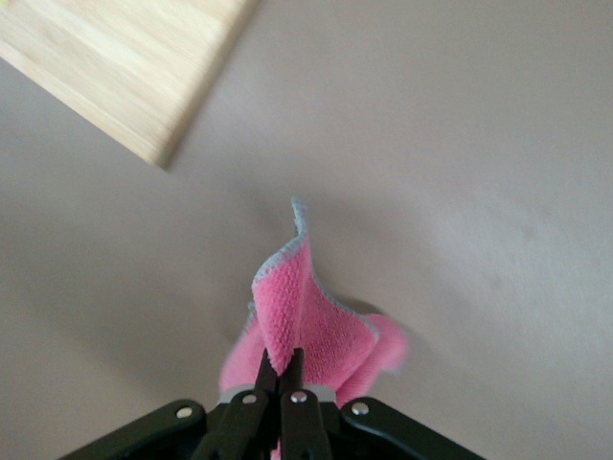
- How far does the spot at x=297, y=149 sit from the spot at x=548, y=352 in inches?
- 10.8 in
- Need depth of the spot at x=462, y=126 from the camera. (in inches)
- 12.2 in
- At what distance from the camera does the spot at x=133, y=295 appear in inches?
- 15.4 in
- Looking at this photo, is the spot at x=334, y=356 farther from the camera than the spot at x=408, y=15? (yes/no)
- No
- I want to know how far the spot at x=548, y=352 is from the camera. (in inches)
- 11.8 in
